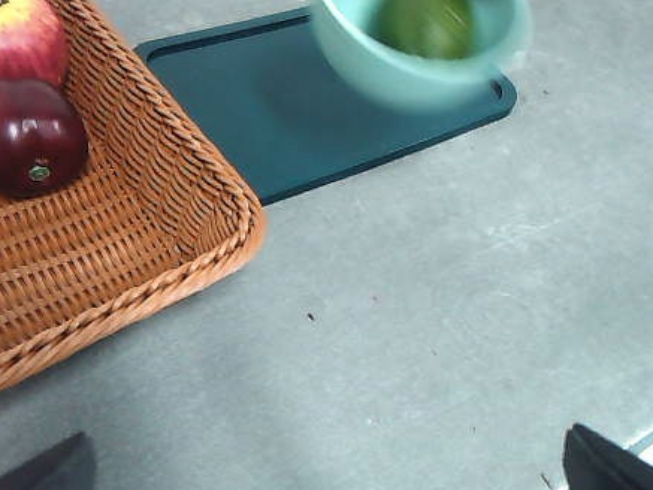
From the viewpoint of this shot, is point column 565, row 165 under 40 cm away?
no
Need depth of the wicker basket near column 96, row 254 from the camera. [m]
0.388
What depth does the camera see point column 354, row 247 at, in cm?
43.1
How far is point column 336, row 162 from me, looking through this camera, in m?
0.466
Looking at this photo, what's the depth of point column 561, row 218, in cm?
47.6
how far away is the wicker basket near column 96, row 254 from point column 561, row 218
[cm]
30.9
